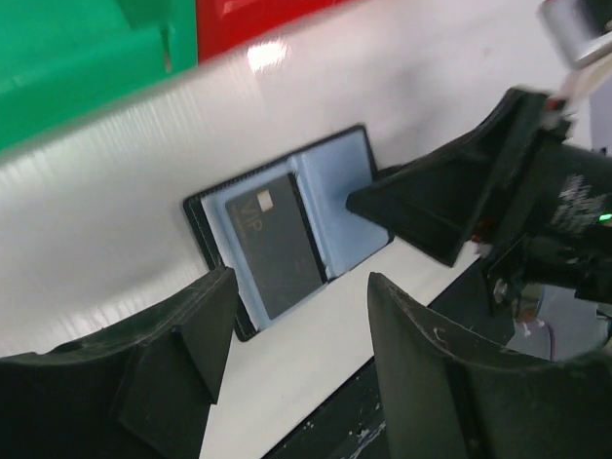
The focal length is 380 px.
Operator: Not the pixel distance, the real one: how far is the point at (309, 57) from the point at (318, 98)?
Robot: roughly 1.1 inches
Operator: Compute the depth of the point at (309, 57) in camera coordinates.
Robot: roughly 10.5 inches
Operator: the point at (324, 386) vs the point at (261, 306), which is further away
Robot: the point at (324, 386)
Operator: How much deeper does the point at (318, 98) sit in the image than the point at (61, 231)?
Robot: roughly 3.3 inches
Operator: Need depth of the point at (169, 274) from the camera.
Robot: roughly 8.7 inches
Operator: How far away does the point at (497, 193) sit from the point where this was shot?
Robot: roughly 8.4 inches
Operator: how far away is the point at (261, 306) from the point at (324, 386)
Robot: roughly 4.0 inches
